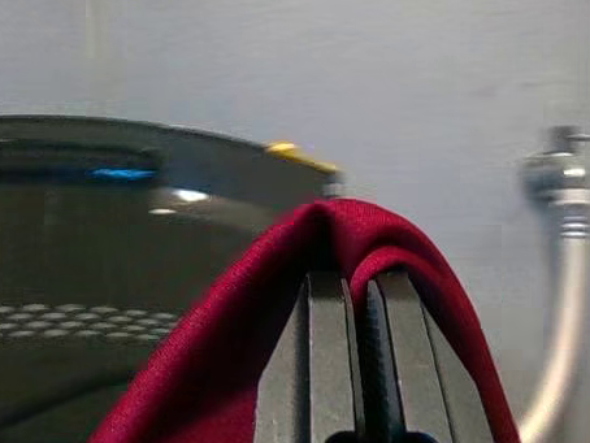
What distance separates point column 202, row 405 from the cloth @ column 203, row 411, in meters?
0.001 meters
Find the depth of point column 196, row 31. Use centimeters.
55.0 centimeters
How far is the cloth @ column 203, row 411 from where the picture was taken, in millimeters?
103 millimeters
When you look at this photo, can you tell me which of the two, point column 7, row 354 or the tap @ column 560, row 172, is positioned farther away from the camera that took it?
The tap @ column 560, row 172
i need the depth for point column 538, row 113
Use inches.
23.3 inches
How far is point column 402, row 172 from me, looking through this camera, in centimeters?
57.9 centimeters
